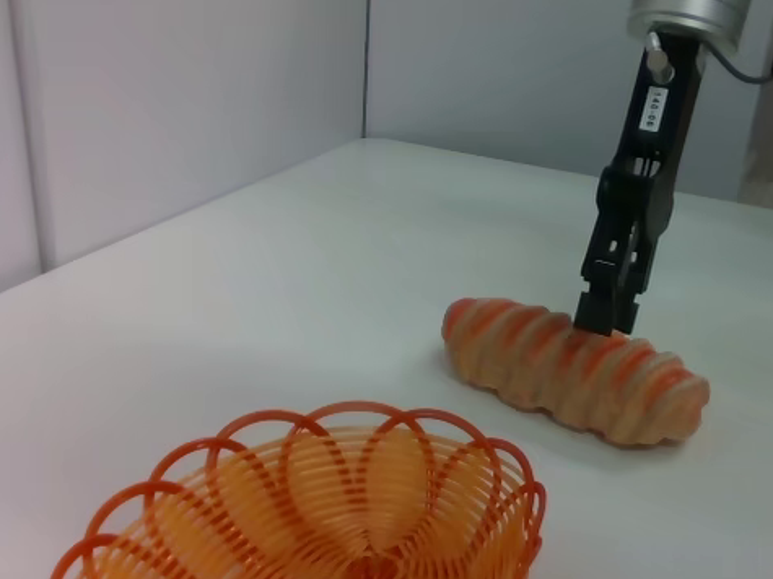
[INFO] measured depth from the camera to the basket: 35.0cm
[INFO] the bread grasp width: 4.1cm
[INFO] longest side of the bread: 13.5cm
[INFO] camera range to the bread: 44.6cm
